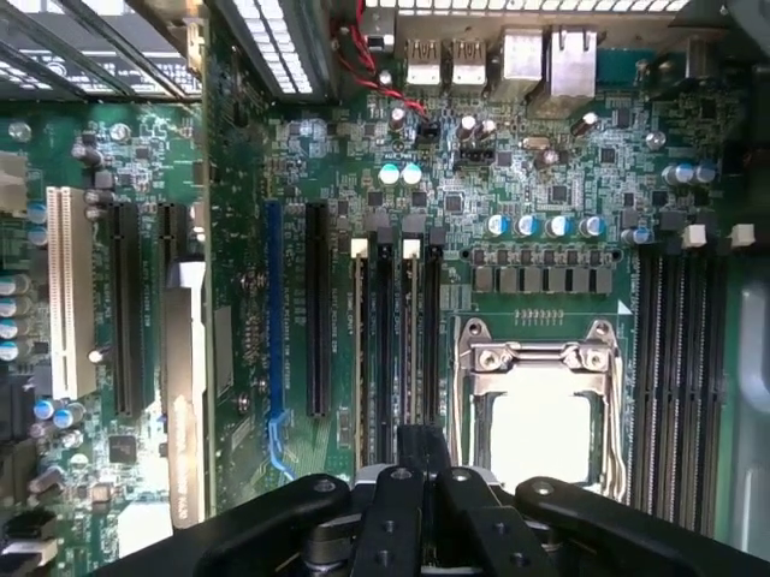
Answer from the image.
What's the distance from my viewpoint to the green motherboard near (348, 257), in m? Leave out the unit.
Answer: 0.204
